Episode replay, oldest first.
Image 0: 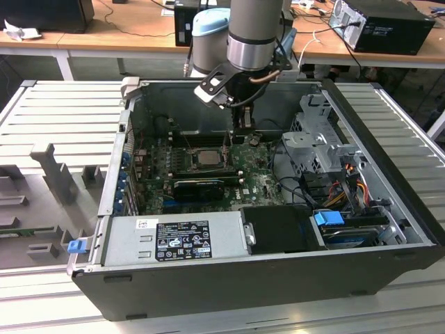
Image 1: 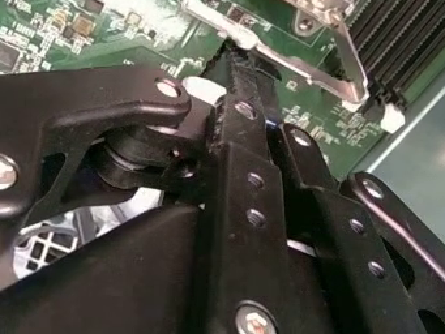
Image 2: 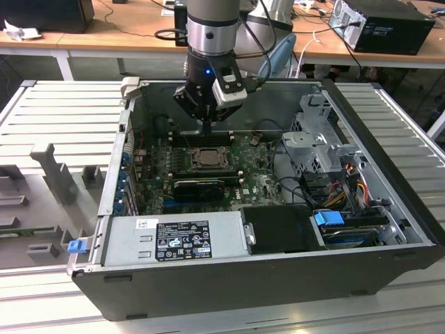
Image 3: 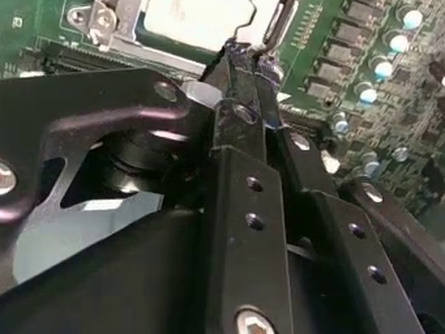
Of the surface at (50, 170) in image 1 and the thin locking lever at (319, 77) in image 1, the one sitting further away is the thin locking lever at (319, 77) in image 1.
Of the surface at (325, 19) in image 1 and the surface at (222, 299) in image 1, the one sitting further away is the surface at (325, 19) in image 1.
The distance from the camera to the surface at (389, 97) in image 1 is eight inches.
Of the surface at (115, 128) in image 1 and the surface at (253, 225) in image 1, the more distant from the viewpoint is the surface at (115, 128) in image 1.
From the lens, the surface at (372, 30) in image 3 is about nine inches away.
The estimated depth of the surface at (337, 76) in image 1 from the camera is eight inches.
